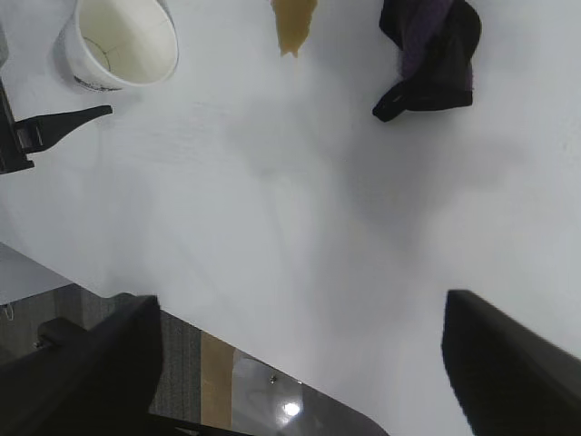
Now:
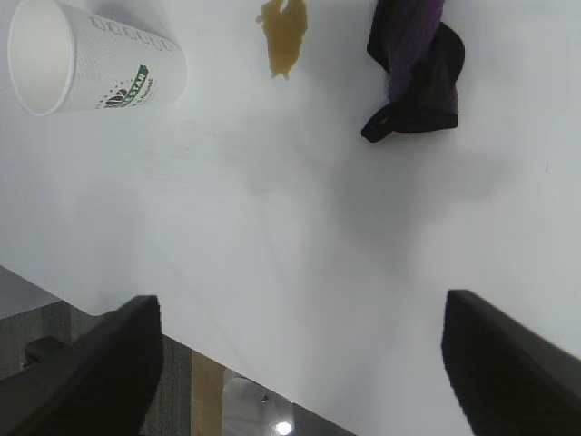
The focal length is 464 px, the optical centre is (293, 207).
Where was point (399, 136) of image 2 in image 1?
[412, 115]
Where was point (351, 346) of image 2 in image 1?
[361, 328]
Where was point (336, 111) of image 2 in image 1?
[346, 90]
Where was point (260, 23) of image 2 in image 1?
[269, 0]
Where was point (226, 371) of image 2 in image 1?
[236, 351]
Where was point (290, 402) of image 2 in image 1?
[299, 383]
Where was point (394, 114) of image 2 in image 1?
[407, 92]
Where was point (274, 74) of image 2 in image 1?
[283, 52]
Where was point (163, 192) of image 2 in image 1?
[172, 174]
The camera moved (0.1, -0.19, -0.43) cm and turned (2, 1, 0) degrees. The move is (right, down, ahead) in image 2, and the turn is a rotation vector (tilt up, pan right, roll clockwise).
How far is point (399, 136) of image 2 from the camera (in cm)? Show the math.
Same point in image 1: (412, 115)
Lens distortion: small
With the camera's turn undone = (412, 115) rotated by (-2, -1, 0) degrees = (403, 132)
Parallax in x = 403 - 399 = 4 px, too small to triangulate
Estimated depth ≈ 31.1 cm
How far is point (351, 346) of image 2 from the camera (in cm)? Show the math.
Same point in image 1: (361, 328)
Lens distortion: small
With the camera's turn undone = (361, 328) rotated by (-2, -1, 0) degrees = (353, 345)
Parallax in x = 353 - 351 = 2 px, too small to triangulate
Estimated depth ≈ 34.8 cm
